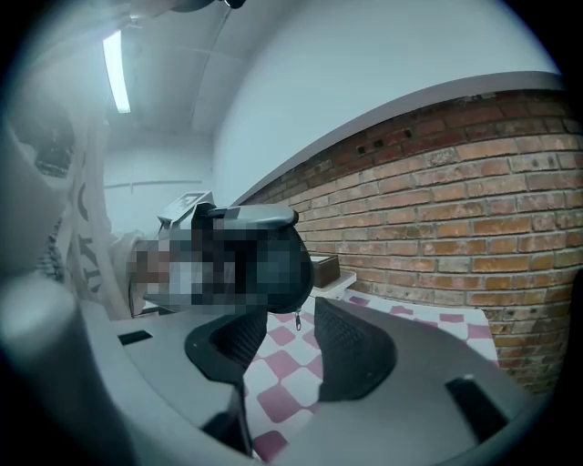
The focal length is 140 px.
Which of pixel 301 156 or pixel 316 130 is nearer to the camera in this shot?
pixel 316 130

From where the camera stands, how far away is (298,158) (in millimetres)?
654

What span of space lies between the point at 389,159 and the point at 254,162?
2.747 feet

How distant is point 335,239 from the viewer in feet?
2.124

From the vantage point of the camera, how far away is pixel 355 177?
0.531 metres

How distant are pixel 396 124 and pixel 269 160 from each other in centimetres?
67.0

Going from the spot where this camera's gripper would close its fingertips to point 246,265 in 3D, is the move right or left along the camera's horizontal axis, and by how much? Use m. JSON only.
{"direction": "left", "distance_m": 0.041}

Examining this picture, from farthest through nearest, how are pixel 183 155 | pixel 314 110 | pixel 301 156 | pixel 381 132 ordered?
pixel 183 155 > pixel 301 156 > pixel 314 110 > pixel 381 132

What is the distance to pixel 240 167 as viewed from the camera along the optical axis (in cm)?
112.4

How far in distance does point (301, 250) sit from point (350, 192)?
1.704ft

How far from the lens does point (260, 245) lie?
0.142 metres

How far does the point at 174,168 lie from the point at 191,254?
2757 millimetres

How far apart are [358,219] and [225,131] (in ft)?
6.408

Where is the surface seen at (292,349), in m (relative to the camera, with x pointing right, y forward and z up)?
(0.003, 0.319, -0.335)

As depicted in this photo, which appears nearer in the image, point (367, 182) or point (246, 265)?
point (246, 265)

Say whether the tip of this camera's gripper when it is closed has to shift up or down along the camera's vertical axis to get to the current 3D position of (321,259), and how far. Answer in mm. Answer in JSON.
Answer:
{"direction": "down", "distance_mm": 53}

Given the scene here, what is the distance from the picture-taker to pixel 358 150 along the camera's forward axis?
0.497m

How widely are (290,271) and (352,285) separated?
58.8 cm

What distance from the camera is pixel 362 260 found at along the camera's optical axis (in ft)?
1.801

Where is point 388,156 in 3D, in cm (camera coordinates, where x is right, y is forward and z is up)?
(35.9, 41.3, 28.2)

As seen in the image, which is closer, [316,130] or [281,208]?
[281,208]

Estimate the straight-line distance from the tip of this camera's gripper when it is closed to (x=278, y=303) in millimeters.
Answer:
20

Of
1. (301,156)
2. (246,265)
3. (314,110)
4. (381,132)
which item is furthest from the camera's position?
(301,156)

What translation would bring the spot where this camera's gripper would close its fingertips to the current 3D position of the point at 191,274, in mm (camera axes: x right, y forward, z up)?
(-88, 5, 12)

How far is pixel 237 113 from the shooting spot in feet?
3.719

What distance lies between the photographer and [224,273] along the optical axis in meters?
0.142

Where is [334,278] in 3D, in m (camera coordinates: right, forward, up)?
(0.173, 0.527, -0.191)
